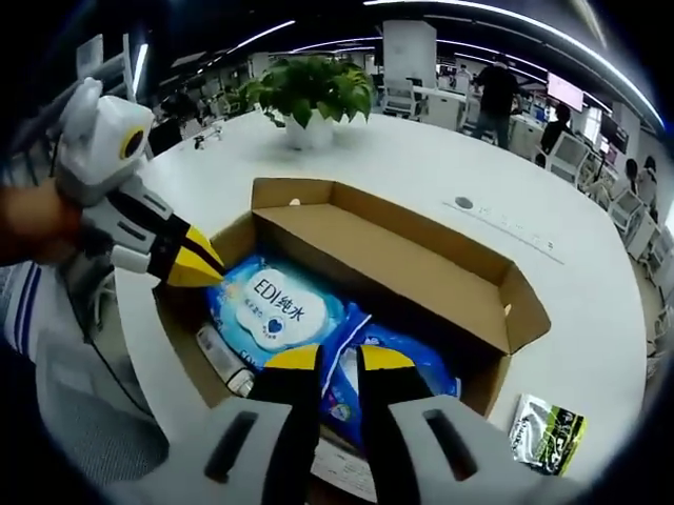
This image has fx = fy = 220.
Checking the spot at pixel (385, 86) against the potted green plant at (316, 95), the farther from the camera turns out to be the spot at pixel (385, 86).
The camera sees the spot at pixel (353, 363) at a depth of 15.8 cm.
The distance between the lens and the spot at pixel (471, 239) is 24.7 cm.
